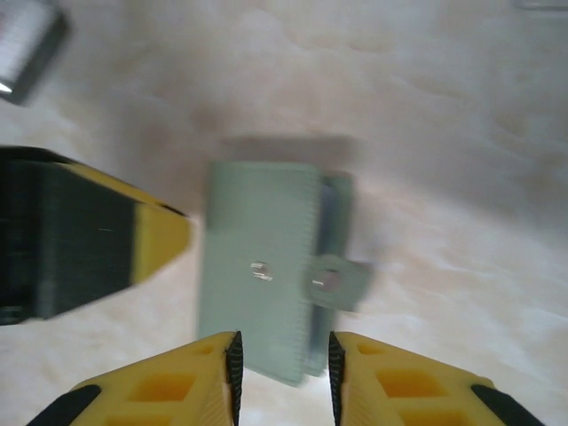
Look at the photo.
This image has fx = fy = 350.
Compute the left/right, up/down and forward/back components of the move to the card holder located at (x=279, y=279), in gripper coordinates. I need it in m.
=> left by 0.003 meters, then down by 0.025 meters, then forward by 0.066 meters
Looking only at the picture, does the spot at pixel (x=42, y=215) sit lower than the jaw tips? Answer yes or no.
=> no
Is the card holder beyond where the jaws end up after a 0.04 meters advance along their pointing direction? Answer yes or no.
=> yes
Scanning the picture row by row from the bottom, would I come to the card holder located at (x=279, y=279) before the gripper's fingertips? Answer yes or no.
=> no
